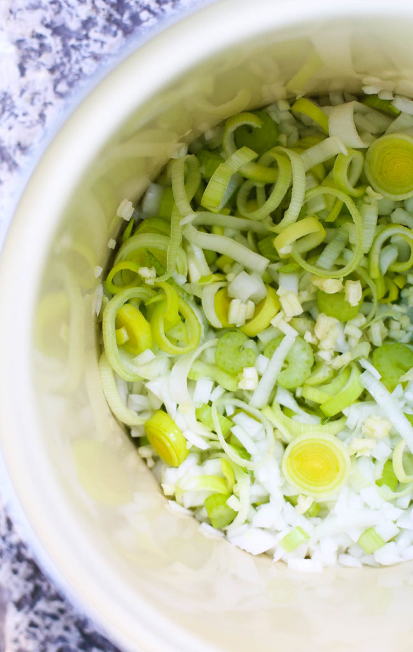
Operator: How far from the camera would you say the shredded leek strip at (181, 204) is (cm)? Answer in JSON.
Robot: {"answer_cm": 37.0}
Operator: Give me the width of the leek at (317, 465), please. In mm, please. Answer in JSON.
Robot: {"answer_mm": 28}
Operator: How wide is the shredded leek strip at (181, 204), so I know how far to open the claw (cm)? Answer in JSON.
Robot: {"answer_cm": 0.6}
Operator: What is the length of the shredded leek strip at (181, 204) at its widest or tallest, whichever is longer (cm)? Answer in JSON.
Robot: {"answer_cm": 5.0}
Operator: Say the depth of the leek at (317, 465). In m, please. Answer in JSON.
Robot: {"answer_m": 0.396}
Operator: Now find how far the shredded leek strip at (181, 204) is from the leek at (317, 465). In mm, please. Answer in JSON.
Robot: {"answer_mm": 125}
